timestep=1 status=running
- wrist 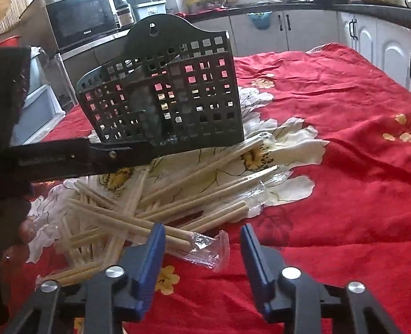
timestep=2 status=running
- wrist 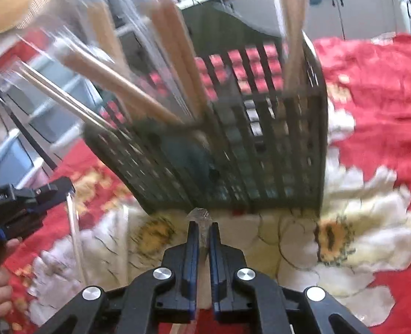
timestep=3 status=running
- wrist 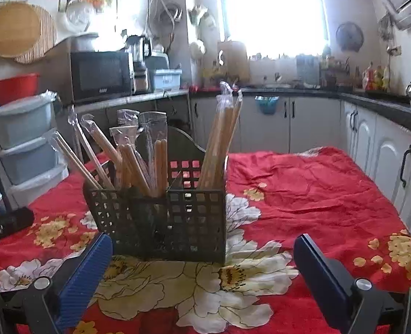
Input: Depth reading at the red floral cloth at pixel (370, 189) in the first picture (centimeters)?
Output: 15.5 cm
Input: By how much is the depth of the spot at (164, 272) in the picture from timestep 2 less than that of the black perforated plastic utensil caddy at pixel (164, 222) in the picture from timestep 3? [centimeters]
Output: 17.9 cm
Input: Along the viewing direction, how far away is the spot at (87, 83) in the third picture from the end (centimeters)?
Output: 23.5 cm
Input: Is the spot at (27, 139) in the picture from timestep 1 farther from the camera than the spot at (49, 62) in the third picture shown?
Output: no
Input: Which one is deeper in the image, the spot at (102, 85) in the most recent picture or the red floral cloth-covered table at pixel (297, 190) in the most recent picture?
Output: the spot at (102, 85) in the most recent picture
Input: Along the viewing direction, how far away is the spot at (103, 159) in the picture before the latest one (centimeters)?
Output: 18.8 cm
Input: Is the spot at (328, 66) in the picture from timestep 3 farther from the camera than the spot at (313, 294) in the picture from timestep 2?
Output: yes
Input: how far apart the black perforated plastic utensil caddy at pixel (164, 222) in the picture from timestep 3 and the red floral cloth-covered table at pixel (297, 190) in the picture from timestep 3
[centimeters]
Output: 27.6 cm
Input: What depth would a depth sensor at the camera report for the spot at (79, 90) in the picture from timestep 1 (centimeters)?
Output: 22.0 cm
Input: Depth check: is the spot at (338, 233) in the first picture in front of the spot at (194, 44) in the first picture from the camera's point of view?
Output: yes
